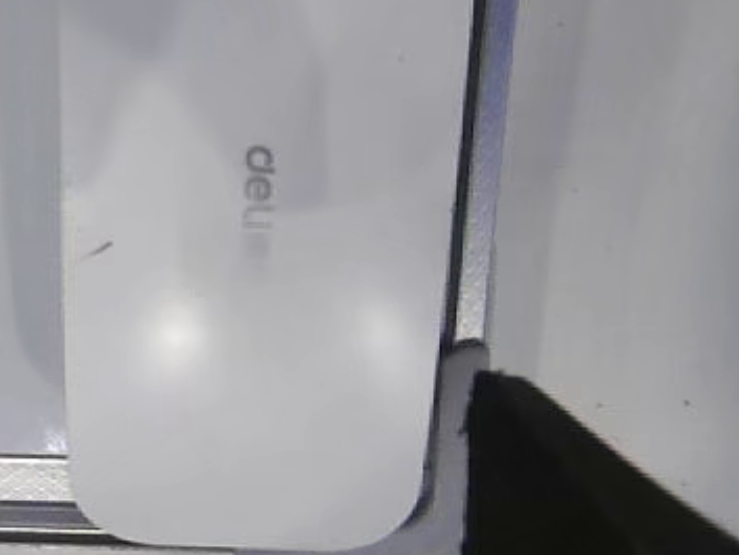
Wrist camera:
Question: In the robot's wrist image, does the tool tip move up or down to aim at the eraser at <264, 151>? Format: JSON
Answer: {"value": "up"}

